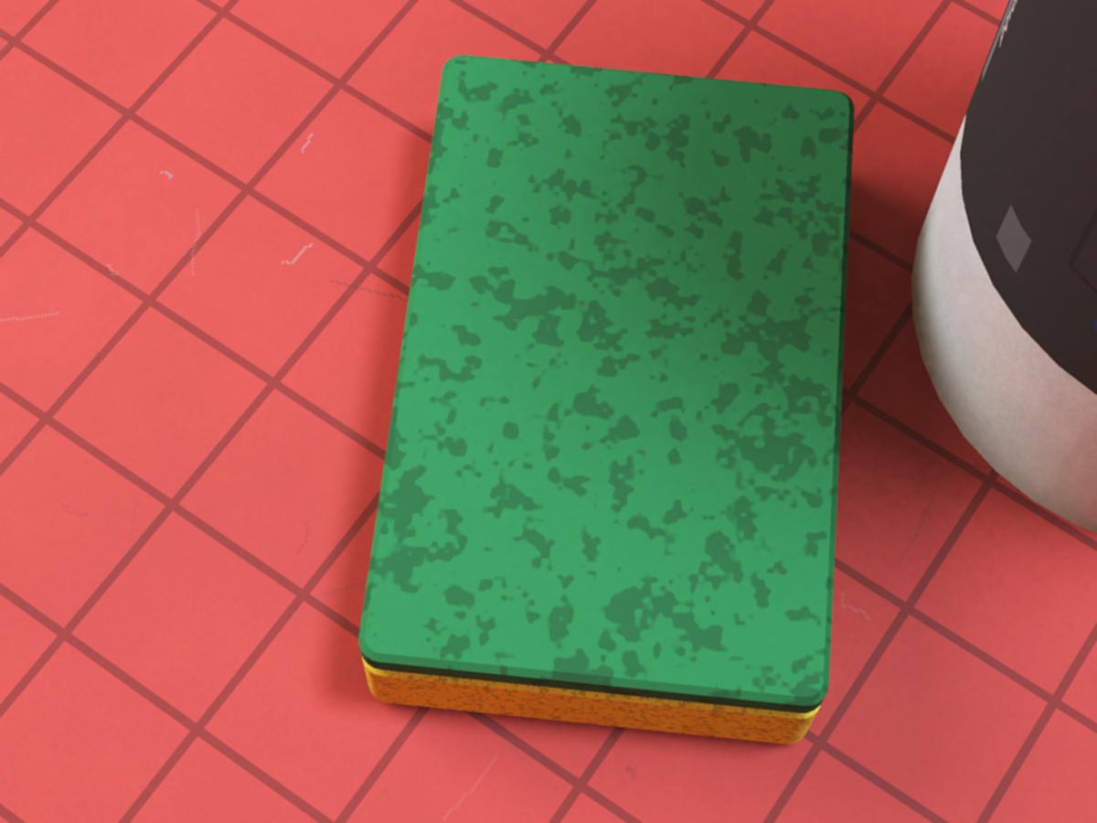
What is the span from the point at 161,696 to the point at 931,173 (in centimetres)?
15.8

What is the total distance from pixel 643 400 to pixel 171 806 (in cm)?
9.4

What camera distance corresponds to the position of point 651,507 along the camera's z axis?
0.29 meters

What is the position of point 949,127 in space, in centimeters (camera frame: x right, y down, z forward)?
(7.1, -5.0, 34.5)

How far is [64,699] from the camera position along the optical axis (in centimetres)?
30.0

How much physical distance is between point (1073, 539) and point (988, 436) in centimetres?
2.1

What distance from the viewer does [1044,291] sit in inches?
10.74

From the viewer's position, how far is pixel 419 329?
0.983 ft

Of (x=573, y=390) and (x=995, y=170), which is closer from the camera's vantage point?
(x=995, y=170)

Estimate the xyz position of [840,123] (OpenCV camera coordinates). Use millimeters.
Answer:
(47, -46, 316)

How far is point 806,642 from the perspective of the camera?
0.919ft

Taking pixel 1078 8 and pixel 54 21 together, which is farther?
pixel 54 21

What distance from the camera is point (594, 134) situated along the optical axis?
0.31m

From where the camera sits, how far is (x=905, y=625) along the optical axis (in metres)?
0.31

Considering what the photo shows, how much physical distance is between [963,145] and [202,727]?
145 millimetres

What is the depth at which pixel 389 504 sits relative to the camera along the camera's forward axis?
0.29 metres

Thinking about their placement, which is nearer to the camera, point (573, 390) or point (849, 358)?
point (573, 390)
